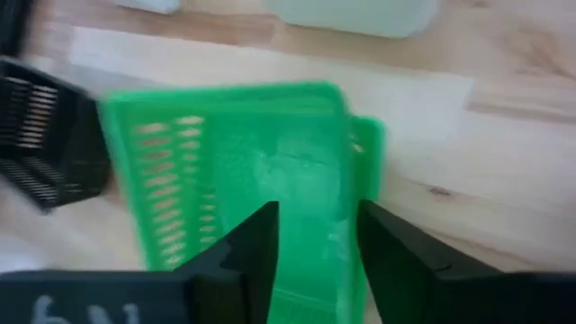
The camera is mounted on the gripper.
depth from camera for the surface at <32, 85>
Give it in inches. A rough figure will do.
Around 13 inches.
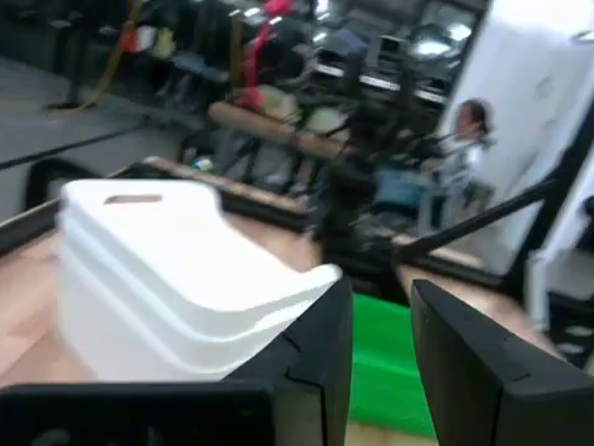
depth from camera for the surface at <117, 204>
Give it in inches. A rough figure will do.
Around 15 inches.
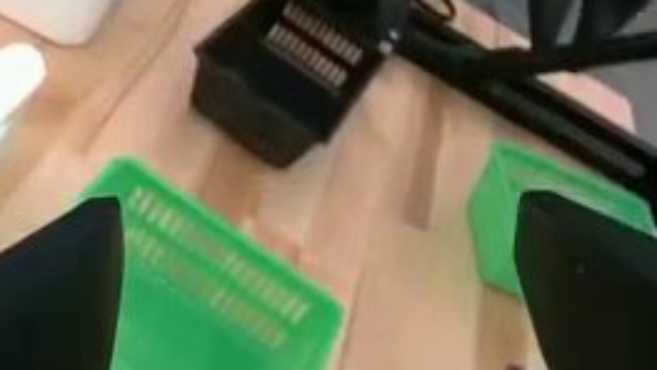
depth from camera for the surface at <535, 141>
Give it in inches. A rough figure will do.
Around 32 inches.
